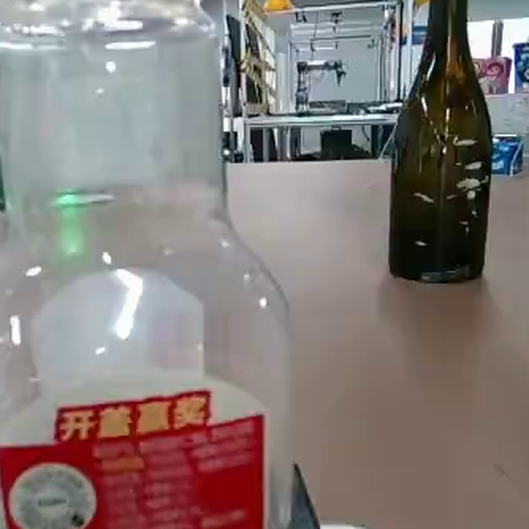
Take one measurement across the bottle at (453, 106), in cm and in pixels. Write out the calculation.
Real size ≈ 7.0 cm
Opposite edges: (402, 104), (486, 108)
Size in the image = √((486 - 402)² + (108 - 104)²) = 84 px
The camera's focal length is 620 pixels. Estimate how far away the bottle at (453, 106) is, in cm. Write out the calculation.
Distance = focal length × real size / size in the image = 620 × 7.0 / 84 = 51.7 cm
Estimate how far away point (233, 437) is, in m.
0.102
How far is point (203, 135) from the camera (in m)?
0.111
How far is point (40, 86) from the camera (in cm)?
10.1
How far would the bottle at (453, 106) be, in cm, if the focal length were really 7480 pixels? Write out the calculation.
Distance = focal length × real size / size in the image = 7480 × 7.0 / 84 = 623.3 cm
